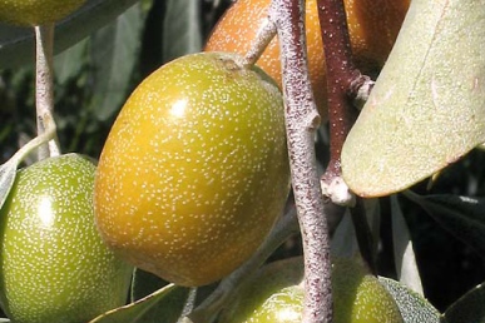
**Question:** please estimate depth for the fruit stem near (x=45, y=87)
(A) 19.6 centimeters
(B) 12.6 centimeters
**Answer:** B

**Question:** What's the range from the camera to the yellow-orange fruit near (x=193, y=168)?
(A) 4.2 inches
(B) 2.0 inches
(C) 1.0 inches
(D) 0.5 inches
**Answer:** A

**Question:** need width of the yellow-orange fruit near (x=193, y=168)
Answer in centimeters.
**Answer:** 1.2 centimeters

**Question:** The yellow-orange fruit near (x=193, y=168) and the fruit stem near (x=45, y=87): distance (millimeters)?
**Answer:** 25 millimeters

